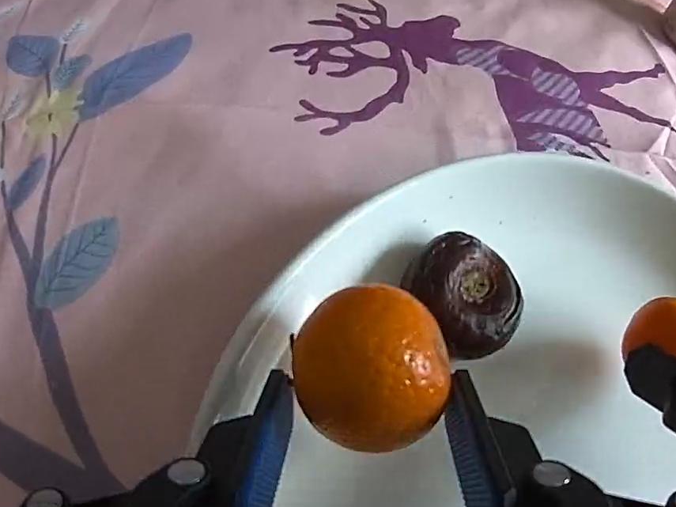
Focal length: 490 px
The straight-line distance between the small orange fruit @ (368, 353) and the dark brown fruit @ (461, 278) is 6 centimeters.
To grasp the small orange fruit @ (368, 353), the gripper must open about 4 centimeters.
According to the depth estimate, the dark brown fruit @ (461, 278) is 15 centimeters from the camera.
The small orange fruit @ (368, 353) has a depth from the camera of 10 centimeters.
